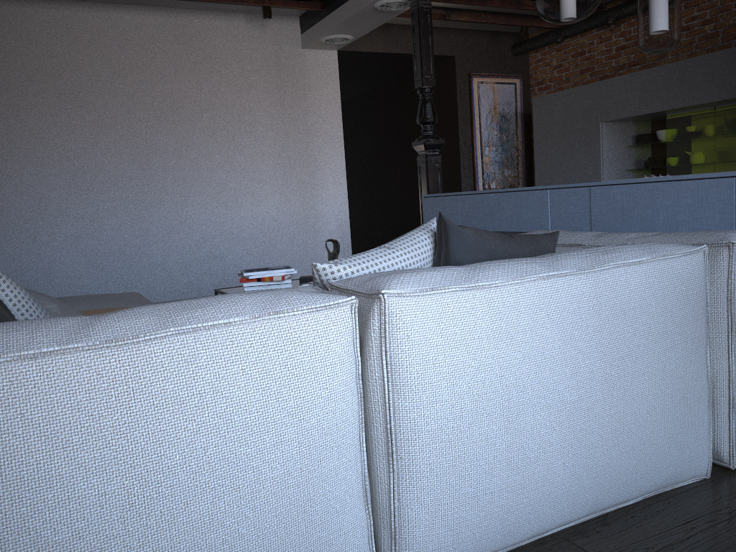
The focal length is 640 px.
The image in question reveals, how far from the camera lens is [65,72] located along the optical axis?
5574 millimetres

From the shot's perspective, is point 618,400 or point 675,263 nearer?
point 618,400

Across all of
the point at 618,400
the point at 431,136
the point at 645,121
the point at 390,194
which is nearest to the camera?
the point at 618,400

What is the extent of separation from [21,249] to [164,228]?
1219 millimetres

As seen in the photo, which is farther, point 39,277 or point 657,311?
point 39,277

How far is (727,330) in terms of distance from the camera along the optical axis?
1773mm

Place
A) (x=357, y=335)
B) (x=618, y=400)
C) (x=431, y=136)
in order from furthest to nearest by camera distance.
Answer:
(x=431, y=136)
(x=618, y=400)
(x=357, y=335)

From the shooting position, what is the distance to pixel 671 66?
541 centimetres

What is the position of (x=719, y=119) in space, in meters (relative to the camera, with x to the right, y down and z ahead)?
(3.00, -1.37, 5.44)

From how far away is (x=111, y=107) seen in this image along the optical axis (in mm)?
5764

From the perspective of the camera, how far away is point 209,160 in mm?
6202

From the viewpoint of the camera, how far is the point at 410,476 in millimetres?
1307

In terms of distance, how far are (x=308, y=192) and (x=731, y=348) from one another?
5303 millimetres

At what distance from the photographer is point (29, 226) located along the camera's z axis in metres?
5.54

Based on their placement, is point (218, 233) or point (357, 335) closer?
point (357, 335)

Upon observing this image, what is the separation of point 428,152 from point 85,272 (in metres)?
3.26

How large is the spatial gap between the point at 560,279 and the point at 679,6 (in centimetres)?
231

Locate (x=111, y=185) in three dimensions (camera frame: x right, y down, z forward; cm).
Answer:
(-234, -86, 581)

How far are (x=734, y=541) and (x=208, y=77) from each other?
5830 millimetres

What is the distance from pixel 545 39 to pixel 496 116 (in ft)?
3.26

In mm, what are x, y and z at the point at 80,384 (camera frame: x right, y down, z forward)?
(-456, 166, 1013)

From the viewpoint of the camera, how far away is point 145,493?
103 cm

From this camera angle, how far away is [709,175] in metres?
2.78
